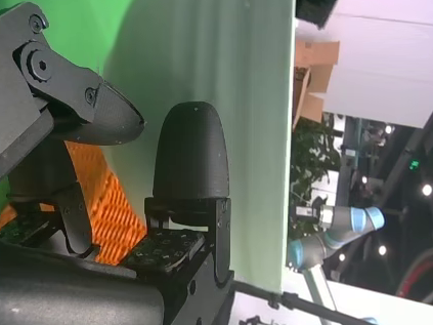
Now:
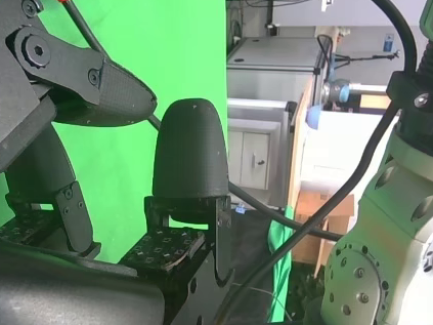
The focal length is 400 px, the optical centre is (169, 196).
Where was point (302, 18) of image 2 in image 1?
out of view
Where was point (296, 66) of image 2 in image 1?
out of view
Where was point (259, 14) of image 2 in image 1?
out of view
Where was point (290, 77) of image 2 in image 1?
out of view
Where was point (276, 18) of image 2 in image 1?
out of view
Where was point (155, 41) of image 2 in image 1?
out of view
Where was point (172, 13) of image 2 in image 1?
out of view
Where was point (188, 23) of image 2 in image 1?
out of view
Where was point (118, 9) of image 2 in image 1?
out of view
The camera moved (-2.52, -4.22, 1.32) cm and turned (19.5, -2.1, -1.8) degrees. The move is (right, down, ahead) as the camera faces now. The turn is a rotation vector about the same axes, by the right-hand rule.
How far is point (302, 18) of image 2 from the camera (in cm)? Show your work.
Same point in image 1: out of view, so can't triangulate
Estimated depth ≈ 329.9 cm
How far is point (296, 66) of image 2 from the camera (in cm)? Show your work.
Same point in image 1: out of view, so can't triangulate
Estimated depth ≈ 238.2 cm
